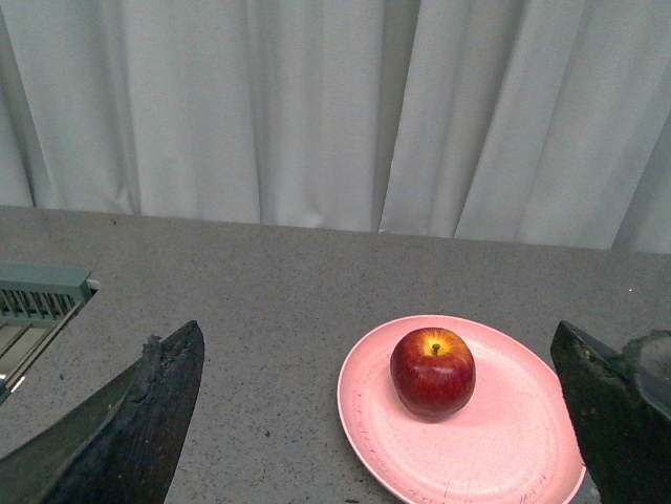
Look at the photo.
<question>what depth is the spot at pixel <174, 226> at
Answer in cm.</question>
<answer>71.2 centimetres from the camera.</answer>
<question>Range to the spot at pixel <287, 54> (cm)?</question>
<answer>Around 58.4 centimetres.</answer>
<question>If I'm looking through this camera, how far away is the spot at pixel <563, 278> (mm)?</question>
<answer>It's 630 millimetres away.</answer>
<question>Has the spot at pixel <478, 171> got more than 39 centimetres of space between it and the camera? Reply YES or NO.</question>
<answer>YES.</answer>
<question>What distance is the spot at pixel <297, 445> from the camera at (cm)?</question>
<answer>Approximately 38.1 centimetres.</answer>
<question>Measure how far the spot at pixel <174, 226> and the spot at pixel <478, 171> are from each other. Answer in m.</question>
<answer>Around 0.504 metres, point to point.</answer>
